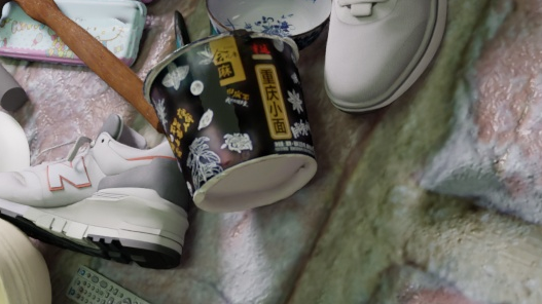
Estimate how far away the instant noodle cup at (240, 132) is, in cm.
78.0
